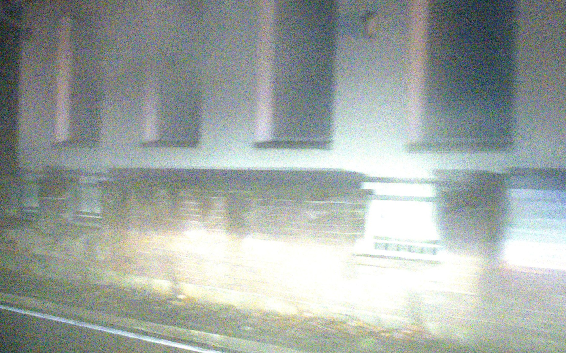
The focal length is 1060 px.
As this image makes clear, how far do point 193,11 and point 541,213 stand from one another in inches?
270

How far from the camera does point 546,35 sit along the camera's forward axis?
8996mm

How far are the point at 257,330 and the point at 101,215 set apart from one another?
19.2 ft

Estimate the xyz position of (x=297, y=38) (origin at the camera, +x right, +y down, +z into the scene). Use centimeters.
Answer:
(16, -154, 1184)

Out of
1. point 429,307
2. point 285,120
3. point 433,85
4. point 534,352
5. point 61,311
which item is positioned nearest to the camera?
point 534,352

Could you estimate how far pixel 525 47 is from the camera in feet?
30.7

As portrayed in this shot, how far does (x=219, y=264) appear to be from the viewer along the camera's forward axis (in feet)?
34.5

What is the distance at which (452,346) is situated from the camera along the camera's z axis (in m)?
8.06

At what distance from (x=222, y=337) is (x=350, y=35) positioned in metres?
3.53

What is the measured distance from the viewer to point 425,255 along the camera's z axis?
1002 cm

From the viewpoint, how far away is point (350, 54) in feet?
35.6

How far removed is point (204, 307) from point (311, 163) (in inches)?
77.5

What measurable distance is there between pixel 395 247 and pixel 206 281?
1.92 meters

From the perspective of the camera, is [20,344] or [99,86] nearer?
[20,344]

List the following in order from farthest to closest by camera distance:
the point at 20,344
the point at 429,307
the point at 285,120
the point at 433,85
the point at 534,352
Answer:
the point at 20,344, the point at 285,120, the point at 433,85, the point at 429,307, the point at 534,352

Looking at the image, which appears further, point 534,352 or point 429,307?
point 429,307

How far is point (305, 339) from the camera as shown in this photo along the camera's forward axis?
8.71m

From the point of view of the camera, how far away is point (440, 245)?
9836 millimetres

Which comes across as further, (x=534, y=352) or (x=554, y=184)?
(x=554, y=184)

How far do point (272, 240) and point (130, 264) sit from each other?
2.50 m

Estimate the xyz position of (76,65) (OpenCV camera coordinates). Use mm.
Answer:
(-3022, -1617, 15456)

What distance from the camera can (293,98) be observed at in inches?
467

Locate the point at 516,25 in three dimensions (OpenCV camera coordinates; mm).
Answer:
(2091, -1345, 9479)
